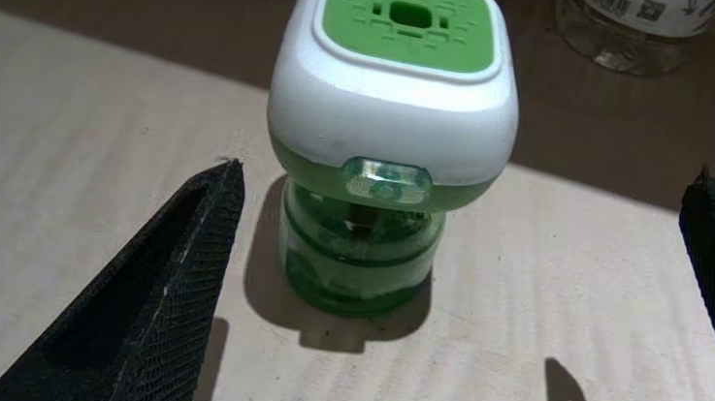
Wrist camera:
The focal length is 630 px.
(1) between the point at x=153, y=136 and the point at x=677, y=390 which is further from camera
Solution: The point at x=153, y=136
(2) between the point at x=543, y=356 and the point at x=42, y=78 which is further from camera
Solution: The point at x=42, y=78
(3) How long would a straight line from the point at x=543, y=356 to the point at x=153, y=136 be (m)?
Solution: 0.140 meters
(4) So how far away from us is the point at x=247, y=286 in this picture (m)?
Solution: 0.177 meters
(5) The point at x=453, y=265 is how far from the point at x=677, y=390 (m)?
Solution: 0.073 meters
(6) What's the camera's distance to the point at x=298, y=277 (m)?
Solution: 0.171 meters
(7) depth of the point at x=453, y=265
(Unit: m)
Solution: 0.190 meters
